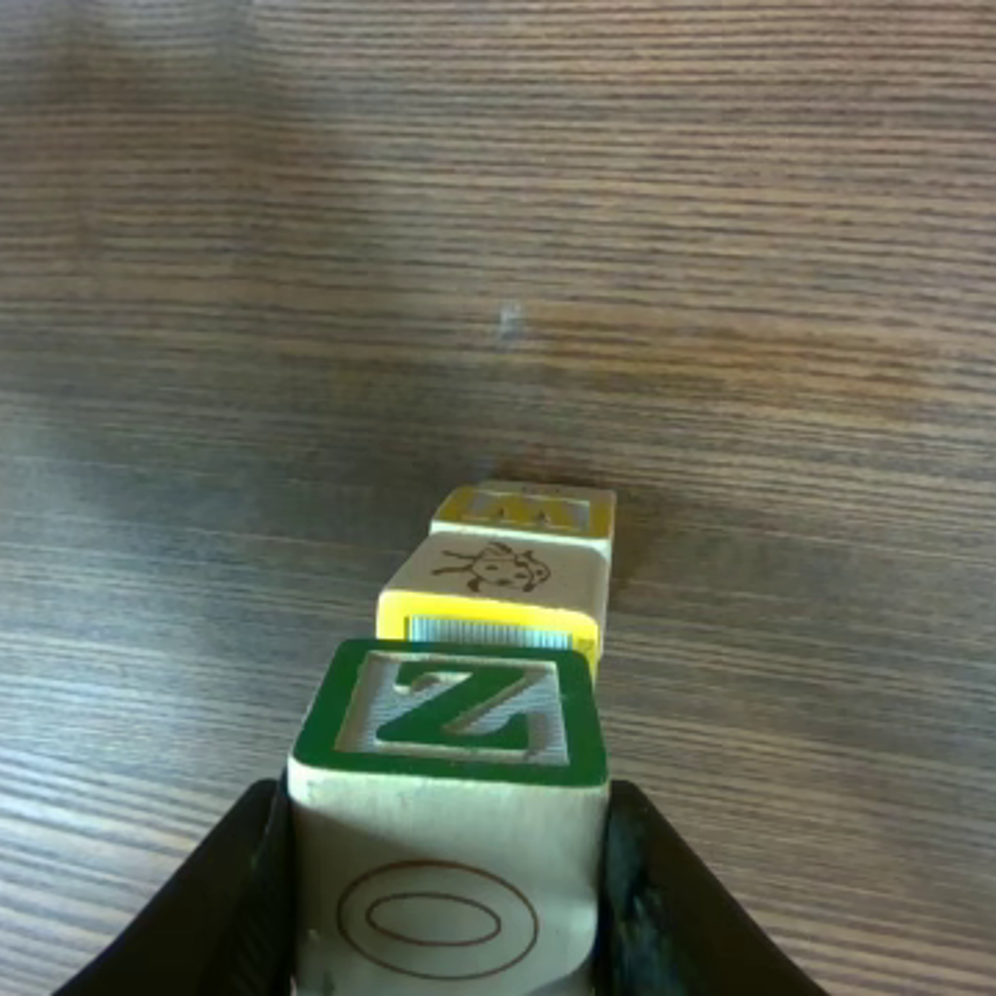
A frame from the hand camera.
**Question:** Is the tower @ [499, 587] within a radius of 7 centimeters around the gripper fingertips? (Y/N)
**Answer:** Y.

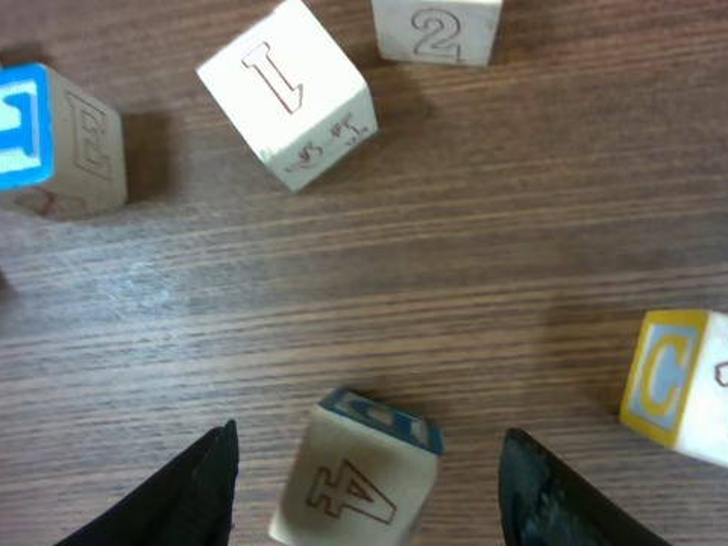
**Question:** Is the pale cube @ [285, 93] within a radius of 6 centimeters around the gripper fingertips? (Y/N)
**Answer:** N.

